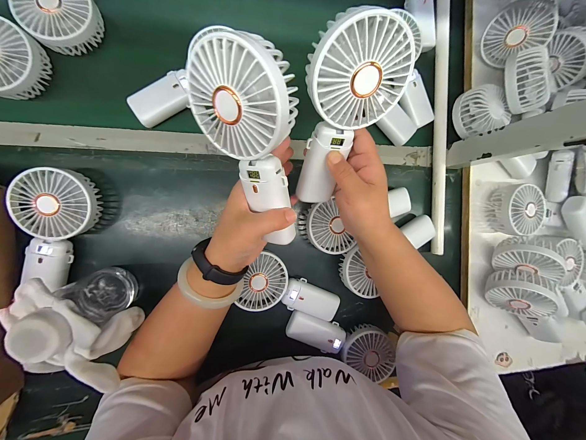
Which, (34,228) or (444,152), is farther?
(444,152)

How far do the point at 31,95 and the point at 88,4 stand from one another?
5.61 inches

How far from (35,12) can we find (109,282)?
34.9 cm

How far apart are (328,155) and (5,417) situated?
0.52 metres

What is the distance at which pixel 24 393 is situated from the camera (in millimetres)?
333

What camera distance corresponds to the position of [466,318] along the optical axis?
33.1 cm

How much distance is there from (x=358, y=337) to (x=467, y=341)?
14.9 cm

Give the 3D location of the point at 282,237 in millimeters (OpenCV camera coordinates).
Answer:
(-11, 18, 257)

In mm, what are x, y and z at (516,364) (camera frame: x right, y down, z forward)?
(426, 274, 469)

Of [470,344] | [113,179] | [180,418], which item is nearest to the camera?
[180,418]

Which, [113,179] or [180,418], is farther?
[113,179]

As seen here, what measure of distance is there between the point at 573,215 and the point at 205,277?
1.964ft

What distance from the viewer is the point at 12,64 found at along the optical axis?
306 mm

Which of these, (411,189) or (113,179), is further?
(411,189)

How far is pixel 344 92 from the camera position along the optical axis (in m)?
0.21

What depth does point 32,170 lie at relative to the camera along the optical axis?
290mm

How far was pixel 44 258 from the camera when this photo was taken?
30.8cm

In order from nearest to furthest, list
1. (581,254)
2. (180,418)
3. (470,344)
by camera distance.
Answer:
1. (180,418)
2. (470,344)
3. (581,254)

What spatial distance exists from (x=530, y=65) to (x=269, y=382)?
54.2 centimetres

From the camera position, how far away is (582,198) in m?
0.41

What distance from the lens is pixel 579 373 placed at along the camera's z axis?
70.3 cm

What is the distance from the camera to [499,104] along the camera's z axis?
38.6 centimetres

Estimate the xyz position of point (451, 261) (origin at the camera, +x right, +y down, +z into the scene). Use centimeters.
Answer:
(30.3, 7.9, 47.1)
